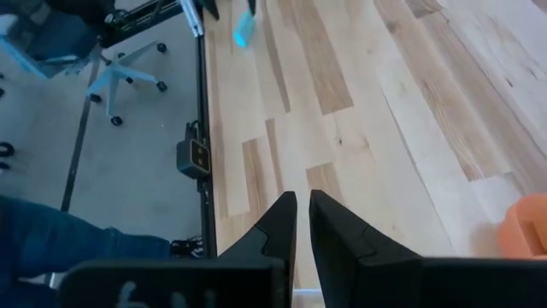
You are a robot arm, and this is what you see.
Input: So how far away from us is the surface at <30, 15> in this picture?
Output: Around 1609 mm.
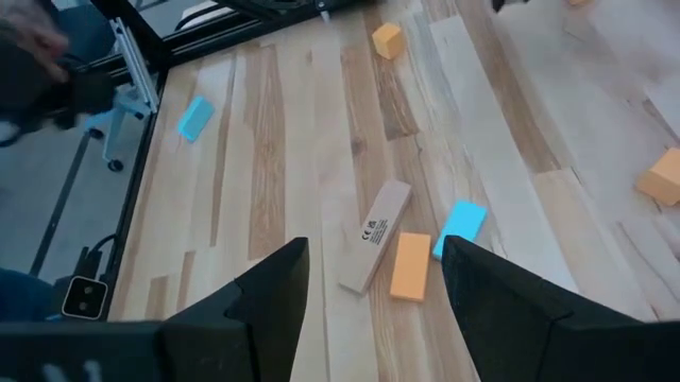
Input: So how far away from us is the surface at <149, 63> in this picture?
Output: Around 606 mm.
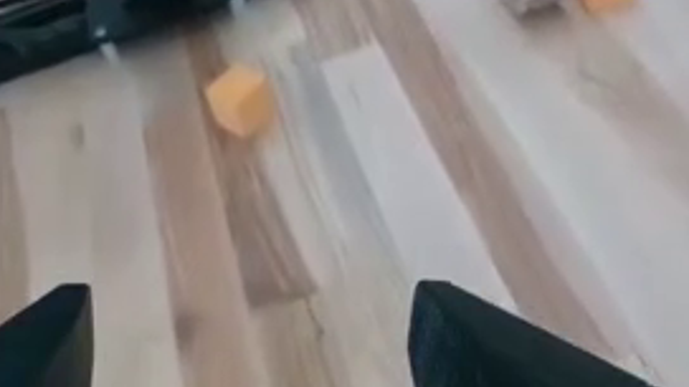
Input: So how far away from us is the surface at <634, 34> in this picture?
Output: Around 553 mm.
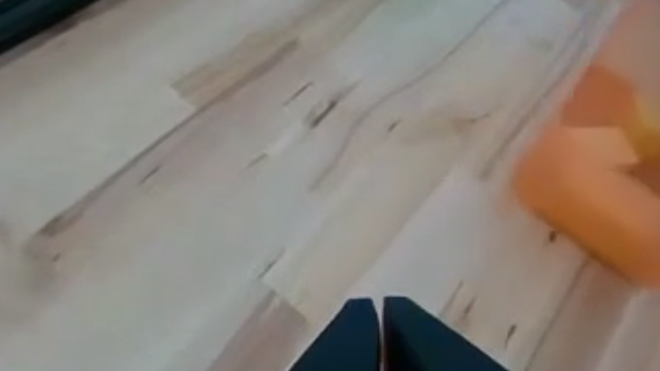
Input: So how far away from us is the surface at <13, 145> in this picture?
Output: Around 337 mm.
